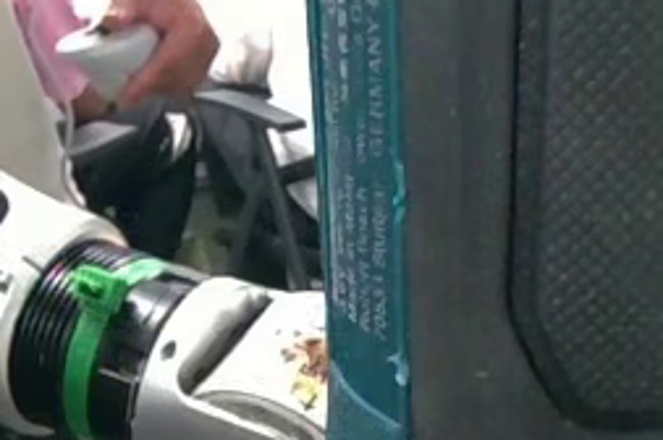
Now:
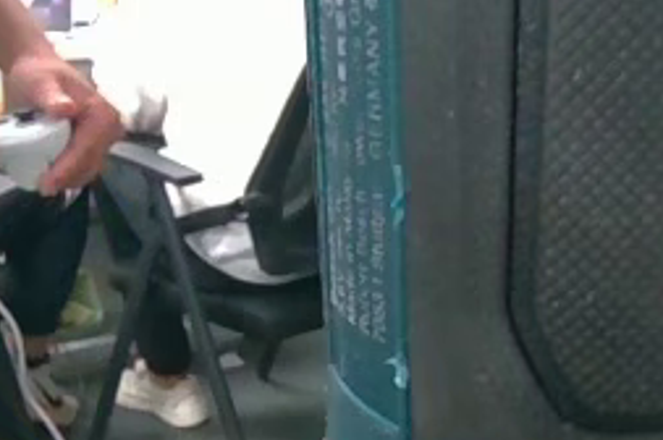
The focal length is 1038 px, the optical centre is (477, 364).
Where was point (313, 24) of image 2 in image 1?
on the gripper
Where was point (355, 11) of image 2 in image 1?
on the gripper
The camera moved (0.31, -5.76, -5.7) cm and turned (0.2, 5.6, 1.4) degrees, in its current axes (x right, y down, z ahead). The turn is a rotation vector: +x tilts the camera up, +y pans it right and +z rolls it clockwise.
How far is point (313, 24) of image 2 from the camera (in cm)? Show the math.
In image 1: it moves with the camera, so can't triangulate
Estimated depth ≈ 6.6 cm
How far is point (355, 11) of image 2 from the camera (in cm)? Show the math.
In image 1: it moves with the camera, so can't triangulate
Estimated depth ≈ 6.2 cm
